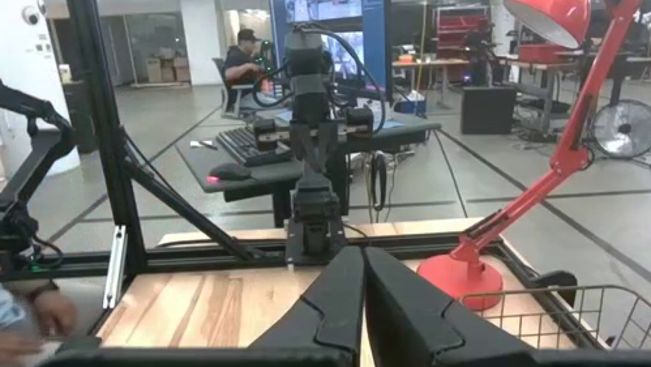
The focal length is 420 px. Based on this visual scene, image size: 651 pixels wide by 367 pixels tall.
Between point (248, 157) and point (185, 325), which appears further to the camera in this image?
point (248, 157)

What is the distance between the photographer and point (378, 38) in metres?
1.086

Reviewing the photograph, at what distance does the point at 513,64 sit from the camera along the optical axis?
15.473ft

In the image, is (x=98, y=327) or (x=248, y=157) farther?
(x=248, y=157)

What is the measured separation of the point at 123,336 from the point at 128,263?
18.6cm

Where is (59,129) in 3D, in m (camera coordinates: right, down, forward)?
(-0.610, -0.123, 0.960)

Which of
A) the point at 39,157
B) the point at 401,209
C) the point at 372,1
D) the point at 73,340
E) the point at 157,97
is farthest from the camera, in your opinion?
the point at 157,97

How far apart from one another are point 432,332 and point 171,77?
516.8cm

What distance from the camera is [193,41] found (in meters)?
4.652

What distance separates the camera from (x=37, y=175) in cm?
87.8

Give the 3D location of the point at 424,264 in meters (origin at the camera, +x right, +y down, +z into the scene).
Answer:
(0.181, 0.148, 0.771)

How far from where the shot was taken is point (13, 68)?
3.367 metres

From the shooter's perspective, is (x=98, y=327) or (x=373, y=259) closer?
(x=373, y=259)

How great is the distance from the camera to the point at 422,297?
7.6cm

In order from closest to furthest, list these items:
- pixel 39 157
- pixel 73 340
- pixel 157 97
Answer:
pixel 73 340
pixel 39 157
pixel 157 97

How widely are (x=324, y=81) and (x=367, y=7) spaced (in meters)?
0.574

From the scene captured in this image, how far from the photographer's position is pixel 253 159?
122.4 cm

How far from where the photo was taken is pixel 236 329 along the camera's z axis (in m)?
0.661

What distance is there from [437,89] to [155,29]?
10.772 ft

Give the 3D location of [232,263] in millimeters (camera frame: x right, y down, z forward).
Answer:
(-183, 157, 832)

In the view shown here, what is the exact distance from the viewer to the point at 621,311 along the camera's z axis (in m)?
1.893

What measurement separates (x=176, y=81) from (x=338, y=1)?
158.66 inches

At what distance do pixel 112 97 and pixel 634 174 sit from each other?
4.051 metres
